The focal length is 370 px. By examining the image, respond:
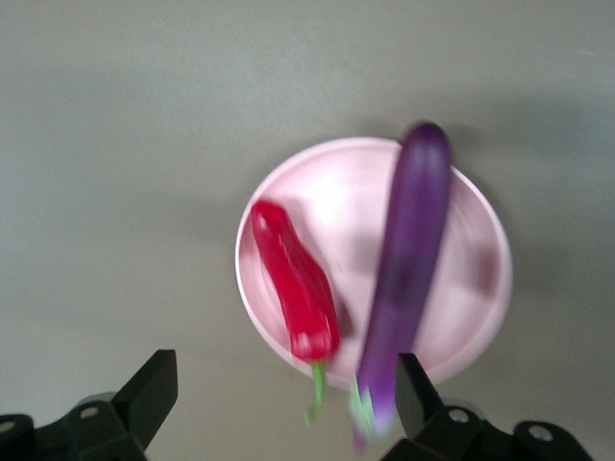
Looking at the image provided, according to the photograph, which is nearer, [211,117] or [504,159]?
[504,159]

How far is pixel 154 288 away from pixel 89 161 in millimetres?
128

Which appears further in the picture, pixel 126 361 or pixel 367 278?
pixel 126 361

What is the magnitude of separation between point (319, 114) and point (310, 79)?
0.083ft

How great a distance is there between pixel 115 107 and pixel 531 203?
33.0 centimetres

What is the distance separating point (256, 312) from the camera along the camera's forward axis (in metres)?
0.308

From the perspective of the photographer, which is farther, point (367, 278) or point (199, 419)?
point (199, 419)

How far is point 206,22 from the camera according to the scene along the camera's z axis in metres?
0.270

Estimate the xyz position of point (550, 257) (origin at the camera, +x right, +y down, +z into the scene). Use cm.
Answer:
(17.4, 1.7, 26.8)

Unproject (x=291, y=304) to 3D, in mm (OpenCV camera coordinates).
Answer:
(-14, 51, 269)

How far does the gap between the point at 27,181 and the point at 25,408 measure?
0.973 feet

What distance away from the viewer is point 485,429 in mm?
101

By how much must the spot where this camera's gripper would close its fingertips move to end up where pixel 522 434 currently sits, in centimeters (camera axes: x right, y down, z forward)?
(6.5, -1.0, -6.8)

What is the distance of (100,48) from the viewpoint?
29.3cm

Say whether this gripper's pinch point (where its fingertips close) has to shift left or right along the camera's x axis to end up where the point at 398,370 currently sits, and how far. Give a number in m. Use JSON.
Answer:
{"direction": "right", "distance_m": 0.045}

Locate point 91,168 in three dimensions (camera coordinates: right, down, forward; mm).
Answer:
(-195, -59, 329)

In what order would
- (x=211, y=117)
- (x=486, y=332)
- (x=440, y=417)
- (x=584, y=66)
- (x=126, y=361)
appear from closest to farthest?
(x=440, y=417)
(x=584, y=66)
(x=486, y=332)
(x=211, y=117)
(x=126, y=361)

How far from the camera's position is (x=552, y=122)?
0.242m

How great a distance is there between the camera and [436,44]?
0.795 ft

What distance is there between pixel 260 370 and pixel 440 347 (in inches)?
6.68

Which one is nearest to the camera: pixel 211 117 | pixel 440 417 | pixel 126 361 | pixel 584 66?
pixel 440 417

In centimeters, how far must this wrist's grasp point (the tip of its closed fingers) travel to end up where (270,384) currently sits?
21.5

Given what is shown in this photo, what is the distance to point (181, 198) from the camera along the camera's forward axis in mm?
319

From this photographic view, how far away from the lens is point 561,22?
0.225 metres

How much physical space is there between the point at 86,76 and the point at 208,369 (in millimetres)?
286

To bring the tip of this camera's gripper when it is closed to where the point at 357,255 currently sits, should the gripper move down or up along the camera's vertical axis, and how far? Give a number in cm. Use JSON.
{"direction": "up", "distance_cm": 4.6}

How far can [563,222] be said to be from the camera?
259 mm
